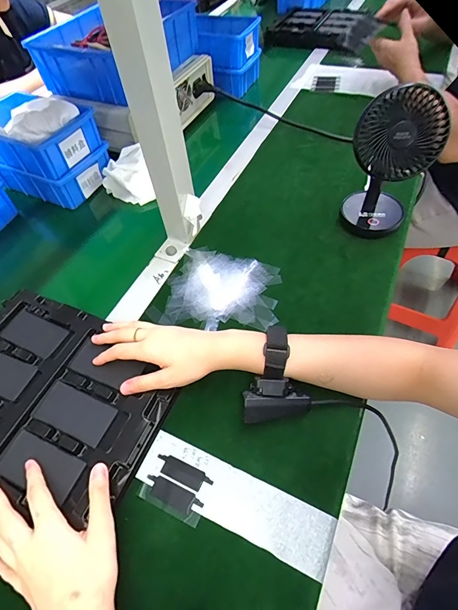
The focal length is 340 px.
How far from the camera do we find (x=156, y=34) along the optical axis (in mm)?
331

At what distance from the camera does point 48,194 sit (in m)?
0.613

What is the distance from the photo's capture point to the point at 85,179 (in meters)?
0.620

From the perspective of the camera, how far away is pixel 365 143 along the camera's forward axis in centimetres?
51.2

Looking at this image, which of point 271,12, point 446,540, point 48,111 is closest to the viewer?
point 446,540

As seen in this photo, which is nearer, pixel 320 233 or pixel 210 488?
pixel 210 488

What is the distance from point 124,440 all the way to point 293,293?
283mm

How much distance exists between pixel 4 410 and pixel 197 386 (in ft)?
0.708

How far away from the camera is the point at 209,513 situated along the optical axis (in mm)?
330

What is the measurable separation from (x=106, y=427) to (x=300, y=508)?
213 mm

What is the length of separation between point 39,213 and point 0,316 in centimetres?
31.7

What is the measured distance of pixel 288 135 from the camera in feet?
2.402

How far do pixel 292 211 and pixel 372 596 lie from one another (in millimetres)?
540

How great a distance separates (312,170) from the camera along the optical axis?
65.3 cm

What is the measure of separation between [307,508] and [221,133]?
854mm

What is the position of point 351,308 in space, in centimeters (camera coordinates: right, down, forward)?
(16.9, 0.6, 46.7)

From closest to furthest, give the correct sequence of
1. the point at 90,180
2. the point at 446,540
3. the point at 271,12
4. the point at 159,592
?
1. the point at 159,592
2. the point at 446,540
3. the point at 90,180
4. the point at 271,12

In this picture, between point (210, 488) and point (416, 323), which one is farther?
point (416, 323)

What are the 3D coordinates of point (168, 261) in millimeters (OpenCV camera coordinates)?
(-92, -67, 520)

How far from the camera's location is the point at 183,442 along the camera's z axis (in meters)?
0.369

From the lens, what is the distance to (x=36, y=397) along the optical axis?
387 millimetres

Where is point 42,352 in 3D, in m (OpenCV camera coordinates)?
(-0.230, 0.058, 0.420)

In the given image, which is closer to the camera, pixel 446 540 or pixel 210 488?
pixel 210 488
